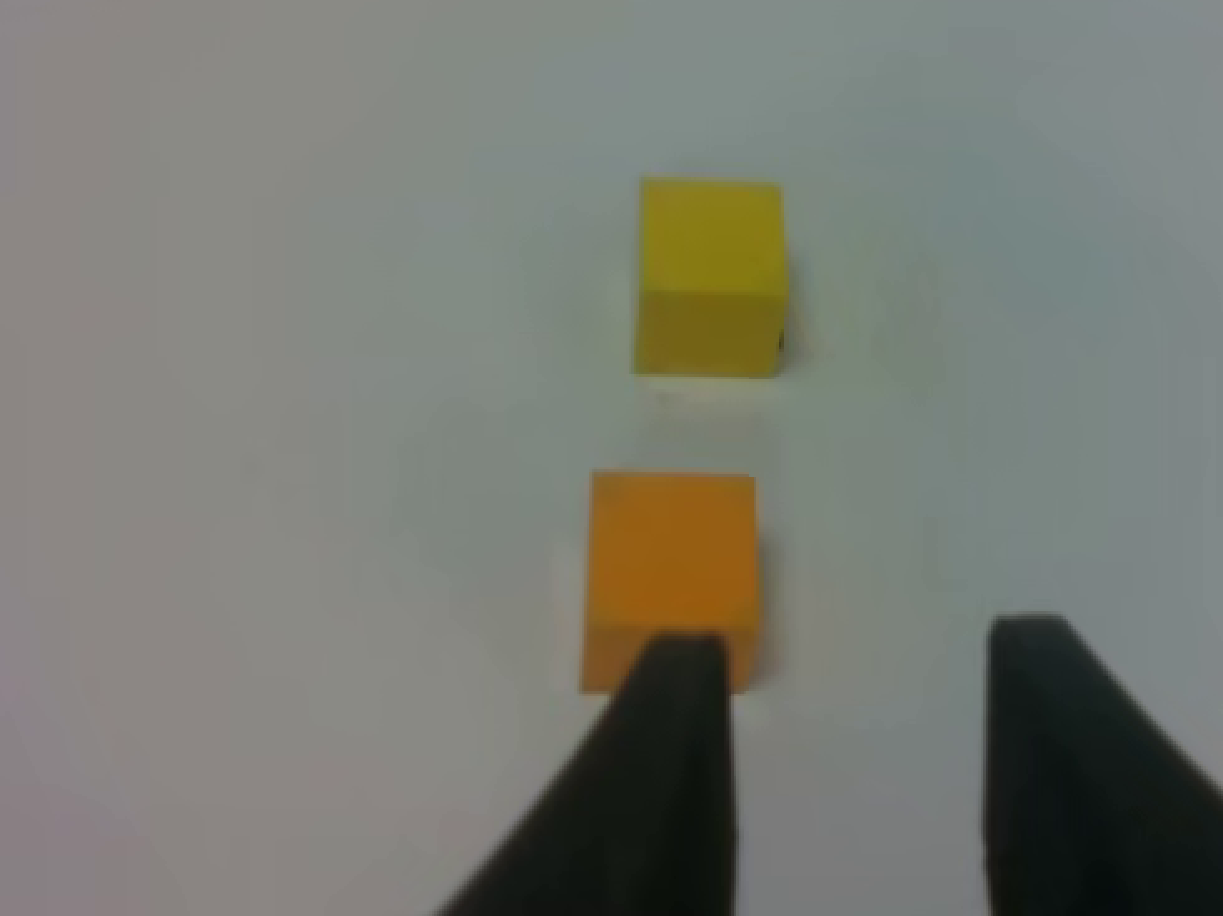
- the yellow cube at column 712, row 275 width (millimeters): 40
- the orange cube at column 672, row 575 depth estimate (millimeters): 353
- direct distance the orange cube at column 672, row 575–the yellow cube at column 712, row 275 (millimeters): 88
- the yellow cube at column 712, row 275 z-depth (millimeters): 405
